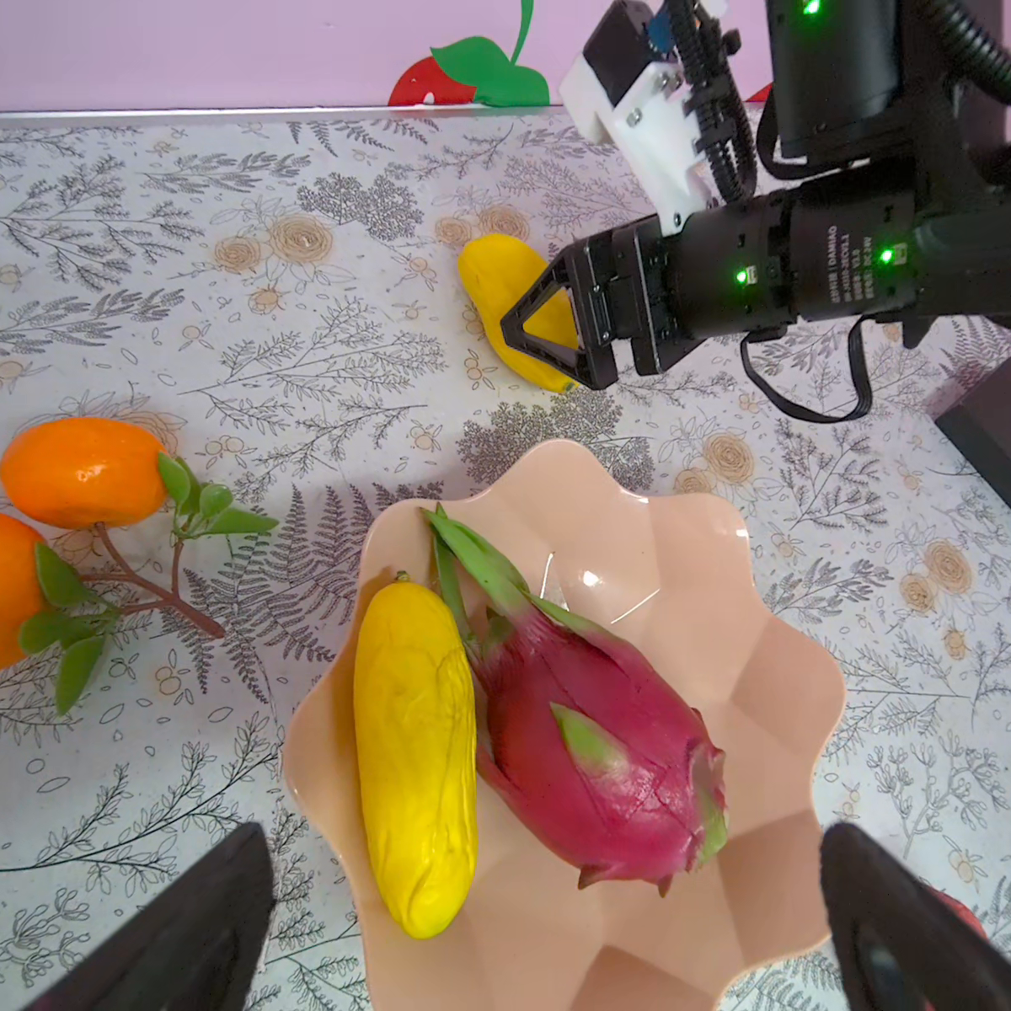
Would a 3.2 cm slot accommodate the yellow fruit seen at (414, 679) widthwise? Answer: No.
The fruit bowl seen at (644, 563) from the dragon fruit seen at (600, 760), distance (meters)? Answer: Somewhere around 0.121 m.
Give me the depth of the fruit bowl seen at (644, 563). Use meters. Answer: I'd estimate 0.312 m.
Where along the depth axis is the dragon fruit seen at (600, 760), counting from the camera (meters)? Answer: Roughly 0.215 m from the viewpoint.
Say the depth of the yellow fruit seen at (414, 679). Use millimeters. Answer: About 215 mm from the camera.
